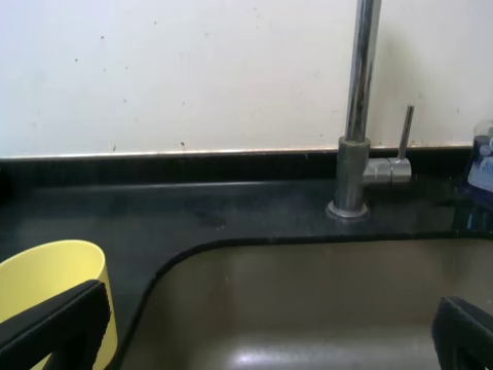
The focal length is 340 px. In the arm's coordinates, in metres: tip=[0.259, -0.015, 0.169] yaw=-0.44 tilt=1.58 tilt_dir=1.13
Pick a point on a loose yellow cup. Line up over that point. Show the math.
Loose yellow cup: pixel (41, 288)
Going straight down, the gripper lands: below the image
Offset right in the image ≈ -0.179 m
Offset up in the image ≈ 0.112 m
Image right, in the arm's axes = (cos(yaw), sin(yaw)) = (cos(-0.44), sin(-0.44)) = (0.905, -0.426)
Image up, in the arm's axes = (-sin(yaw), cos(yaw)) = (0.426, 0.905)
Move = offset right × image right + offset up × image up = -0.179 × (0.905, -0.426) + 0.112 × (0.426, 0.905) = (-0.114, 0.178) m
Goal = tip + move = (0.259, -0.015) + (-0.114, 0.178) = (0.145, 0.163) m
Length of the move = √((-0.114)² + 0.178²) = 0.211 m
Lined up to begin with (within 0.02 m)? 0.211 ≥ 0.02, so no
